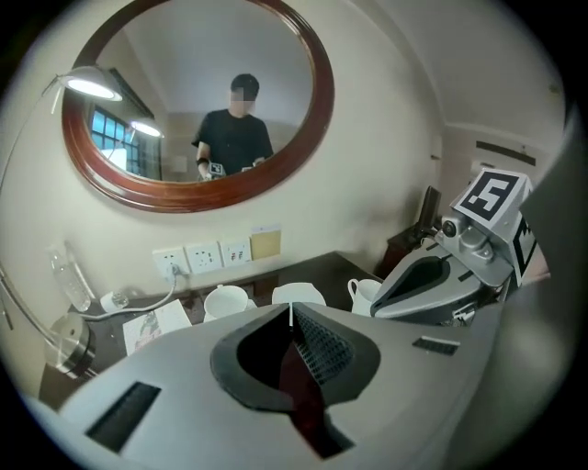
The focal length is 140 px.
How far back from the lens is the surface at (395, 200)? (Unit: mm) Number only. 863
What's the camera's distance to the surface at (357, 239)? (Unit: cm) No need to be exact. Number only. 74
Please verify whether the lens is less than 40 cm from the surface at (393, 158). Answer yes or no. No.
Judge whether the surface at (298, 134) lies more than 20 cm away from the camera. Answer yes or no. Yes.
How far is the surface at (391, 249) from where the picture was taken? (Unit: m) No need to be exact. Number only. 1.01
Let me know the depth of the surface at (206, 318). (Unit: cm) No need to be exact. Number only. 27
